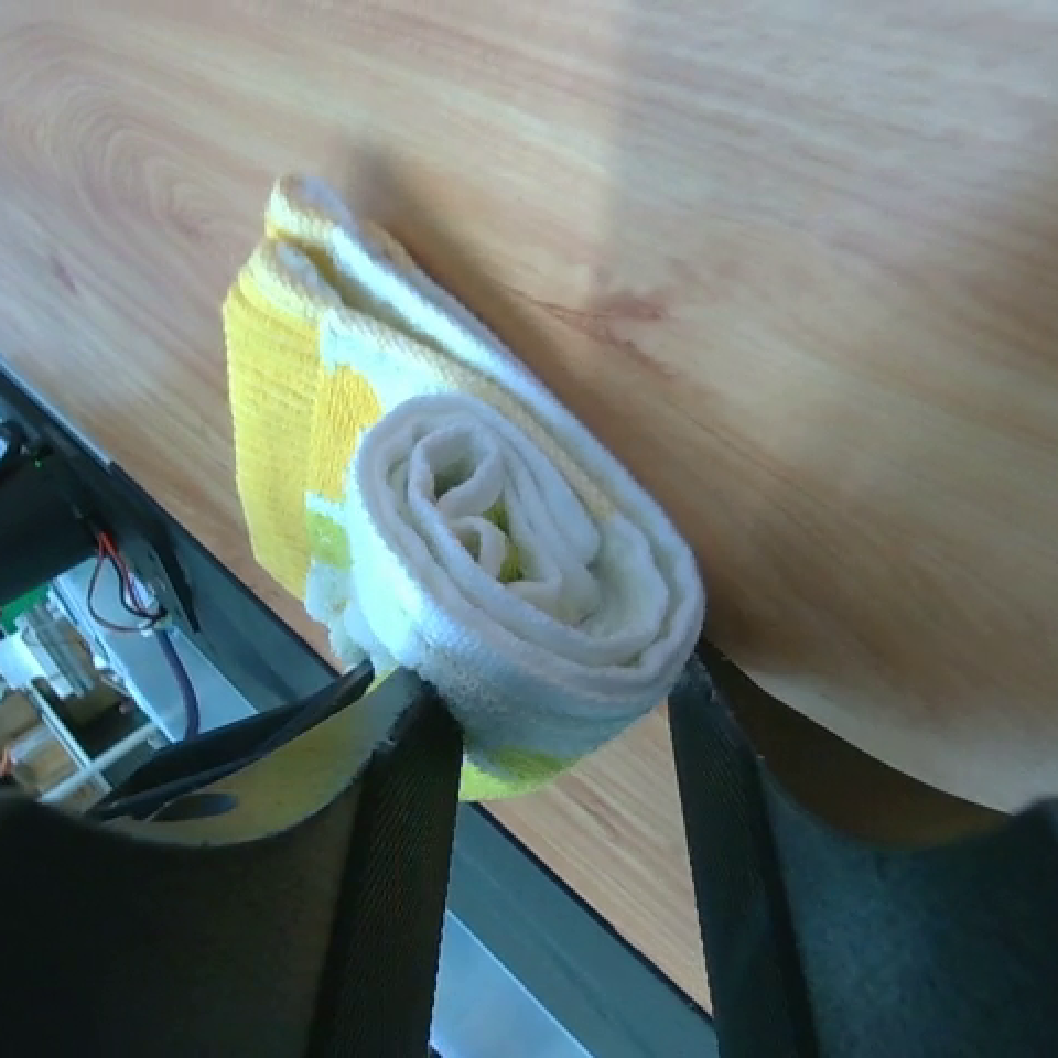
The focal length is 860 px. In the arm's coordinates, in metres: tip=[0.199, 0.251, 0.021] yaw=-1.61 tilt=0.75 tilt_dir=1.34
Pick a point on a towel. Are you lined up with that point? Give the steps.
Towel: pixel (468, 545)
Where the gripper would land if it went straight down: (616, 605)
Error right in the image ≈ -0.004 m
Error up in the image ≈ 0.033 m
Image right, in the arm's axes = (cos(yaw), sin(yaw)) = (cos(-1.61), sin(-1.61)) = (-0.039, -0.999)
Image up, in the arm's axes = (-sin(yaw), cos(yaw)) = (0.999, -0.039)
Move = error right × image right + error up × image up = -0.004 × (-0.039, -0.999) + 0.033 × (0.999, -0.039) = (0.033, 0.003) m
Goal = tip + move = (0.199, 0.251) + (0.033, 0.003) = (0.232, 0.254) m
Distance to move = √(0.033² + 0.003²) = 0.033 m
Lined up (within 0.02 m)? 0.033 ≥ 0.02, so no
